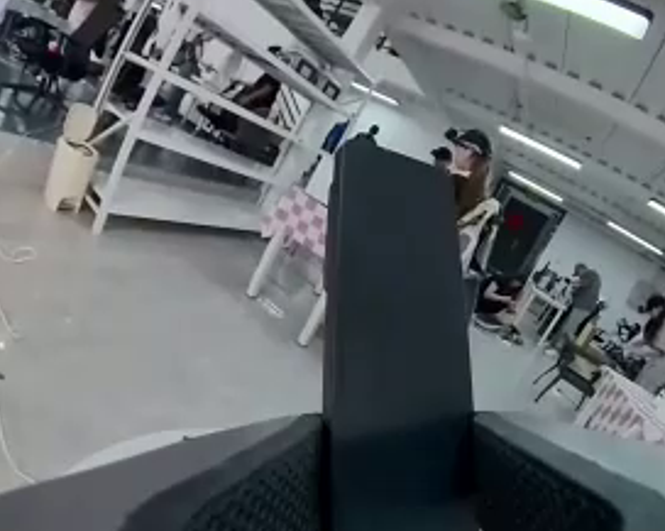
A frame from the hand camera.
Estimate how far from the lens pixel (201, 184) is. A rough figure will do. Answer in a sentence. The depth at pixel (201, 184) is 3.3 m.
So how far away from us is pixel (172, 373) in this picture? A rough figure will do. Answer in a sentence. From where the picture was taken, pixel (172, 373) is about 1.5 m away.
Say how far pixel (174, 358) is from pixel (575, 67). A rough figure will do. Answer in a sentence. Pixel (575, 67) lies at a distance from pixel (174, 358) of about 3.8 m.
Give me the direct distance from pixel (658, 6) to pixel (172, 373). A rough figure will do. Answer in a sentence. The Euclidean distance from pixel (658, 6) to pixel (172, 373) measures 3.3 m.
